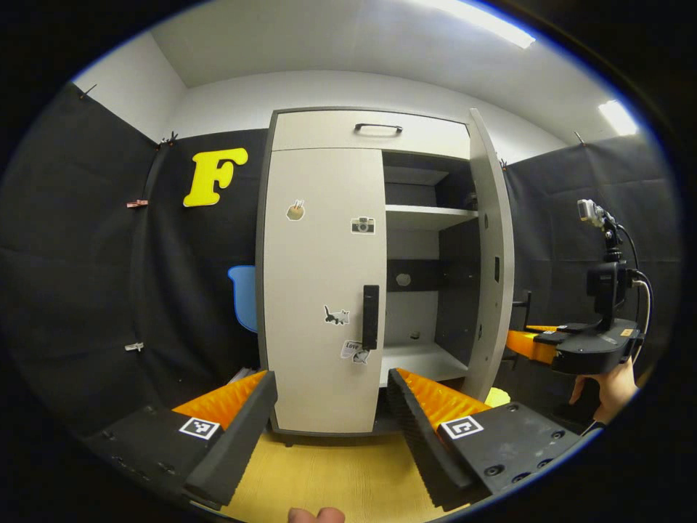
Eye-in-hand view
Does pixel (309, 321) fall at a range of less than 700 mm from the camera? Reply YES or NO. YES.
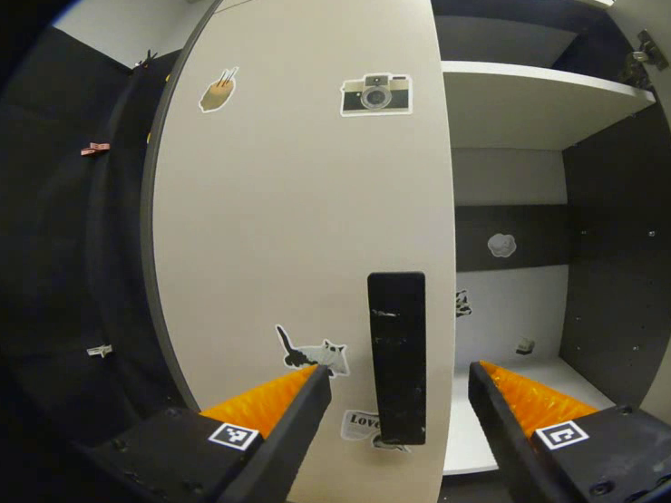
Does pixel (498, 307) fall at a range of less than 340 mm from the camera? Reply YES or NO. NO.
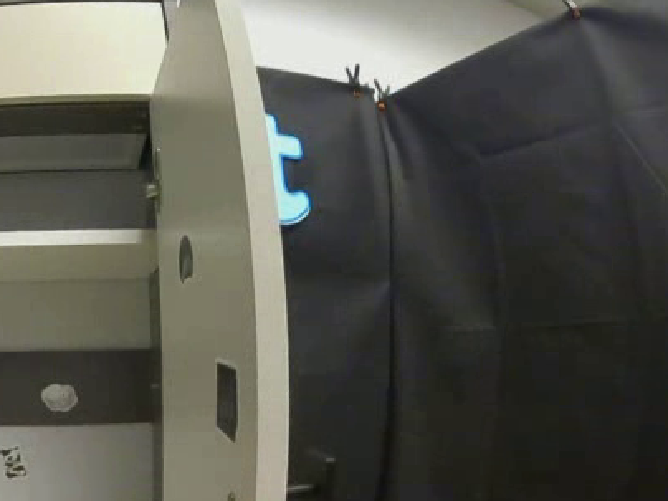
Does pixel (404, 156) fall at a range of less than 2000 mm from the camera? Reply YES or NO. YES.
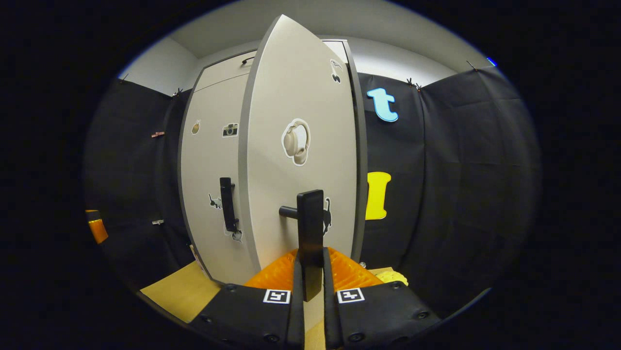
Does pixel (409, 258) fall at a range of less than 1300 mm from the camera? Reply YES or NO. YES.
